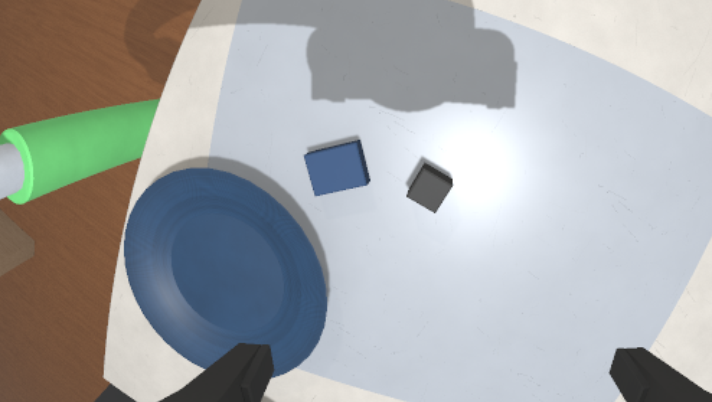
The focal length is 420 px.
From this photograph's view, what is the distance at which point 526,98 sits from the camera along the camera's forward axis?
0.290m

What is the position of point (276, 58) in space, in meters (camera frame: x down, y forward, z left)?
(-0.113, 0.319, 0.065)

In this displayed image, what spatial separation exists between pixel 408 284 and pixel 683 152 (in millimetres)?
262

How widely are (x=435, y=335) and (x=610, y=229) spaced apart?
0.179 m

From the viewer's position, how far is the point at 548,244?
1.037 feet

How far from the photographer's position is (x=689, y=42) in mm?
246

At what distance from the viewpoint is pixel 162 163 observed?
1.199ft

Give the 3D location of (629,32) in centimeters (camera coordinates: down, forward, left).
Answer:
(-13.6, 25.8, -20.1)

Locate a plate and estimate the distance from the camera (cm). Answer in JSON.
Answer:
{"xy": [224, 270], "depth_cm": 37.8}

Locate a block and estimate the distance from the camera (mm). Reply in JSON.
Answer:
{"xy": [337, 167], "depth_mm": 316}

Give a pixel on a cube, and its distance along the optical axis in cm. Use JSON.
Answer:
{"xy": [430, 188], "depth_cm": 29.9}

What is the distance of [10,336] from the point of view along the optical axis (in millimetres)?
1736

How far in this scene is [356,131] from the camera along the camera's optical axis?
323 millimetres

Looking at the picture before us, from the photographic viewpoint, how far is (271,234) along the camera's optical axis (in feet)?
1.157

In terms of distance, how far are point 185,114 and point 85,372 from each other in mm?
1935

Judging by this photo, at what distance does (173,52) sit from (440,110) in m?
1.077

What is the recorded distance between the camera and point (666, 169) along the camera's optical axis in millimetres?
277
